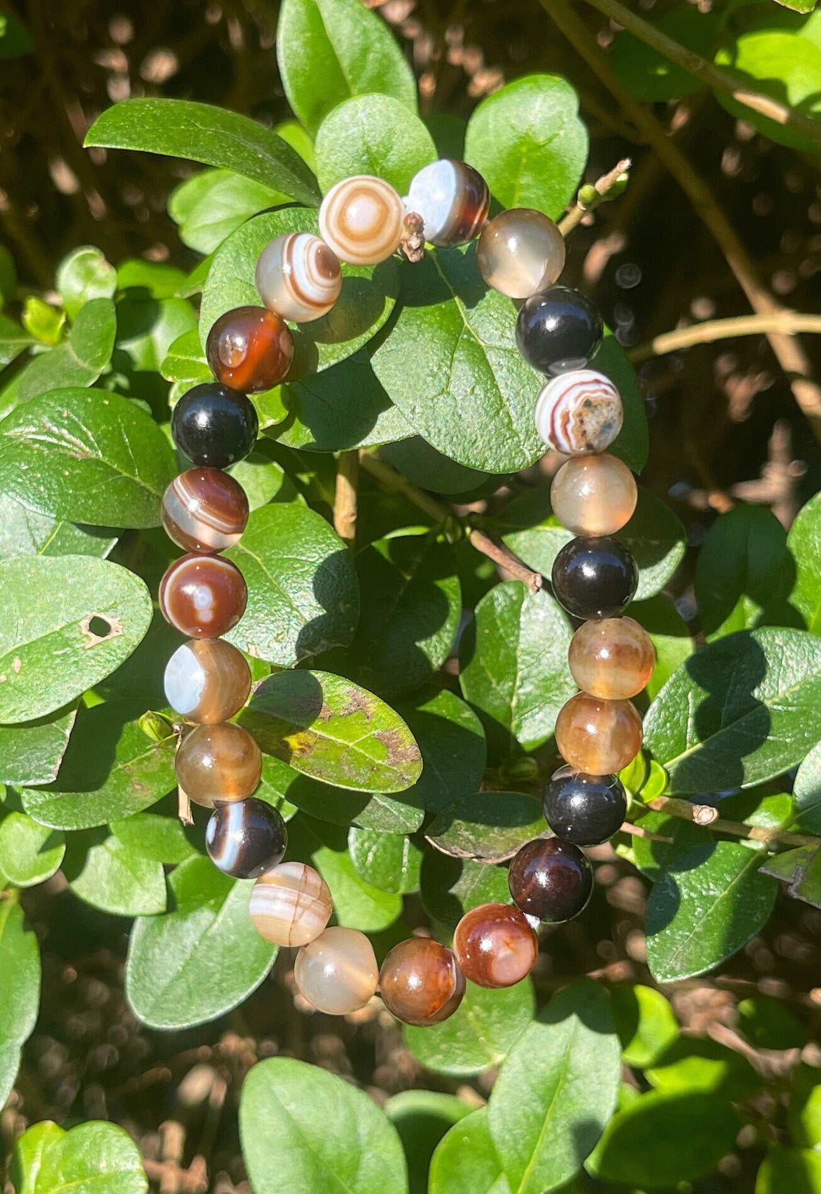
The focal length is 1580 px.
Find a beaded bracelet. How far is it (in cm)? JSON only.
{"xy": [578, 584], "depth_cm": 14.4}
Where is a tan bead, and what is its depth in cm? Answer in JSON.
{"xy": [336, 971], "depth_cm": 14.8}
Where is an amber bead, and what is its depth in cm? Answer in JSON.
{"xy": [611, 658], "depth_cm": 14.4}
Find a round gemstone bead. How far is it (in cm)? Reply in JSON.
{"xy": [217, 764], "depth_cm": 14.1}
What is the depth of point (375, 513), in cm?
17.3
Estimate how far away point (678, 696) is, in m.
0.157
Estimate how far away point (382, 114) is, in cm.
14.6
